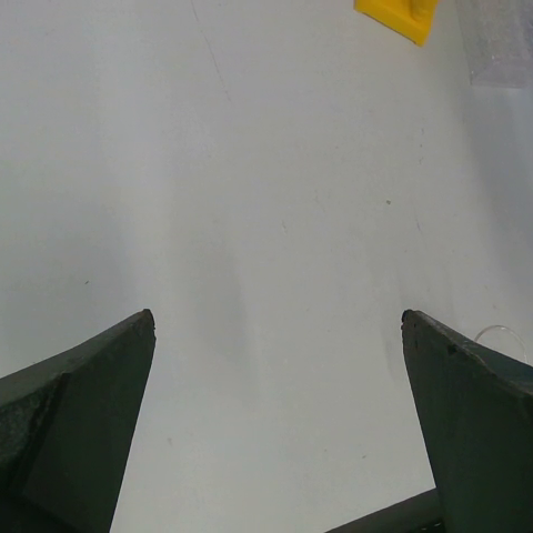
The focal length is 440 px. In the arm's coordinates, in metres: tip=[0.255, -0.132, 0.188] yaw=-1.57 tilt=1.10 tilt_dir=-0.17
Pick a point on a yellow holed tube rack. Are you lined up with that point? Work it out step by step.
Yellow holed tube rack: pixel (402, 19)
Where the gripper would land if it went straight down: (201, 339)
Gap right in the picture ~ 0.177 m
Gap up in the picture ~ 0.299 m
Picture right, in the arm's axes = (cos(yaw), sin(yaw)) = (cos(-1.57), sin(-1.57)) = (0.001, -1.000)
Picture up, in the arm's axes = (-sin(yaw), cos(yaw)) = (1.000, 0.001)
Move = gap right * picture right + gap up * picture up = 0.177 * (0.001, -1.000) + 0.299 * (1.000, 0.001) = (0.299, -0.177) m
Target = tip + move = (0.255, -0.132) + (0.299, -0.177) = (0.554, -0.309) m
Length of the move = sqrt(0.299**2 + (-0.177)**2) = 0.347 m
Lined up (within 0.02 m)? 0.347 >= 0.02, so no
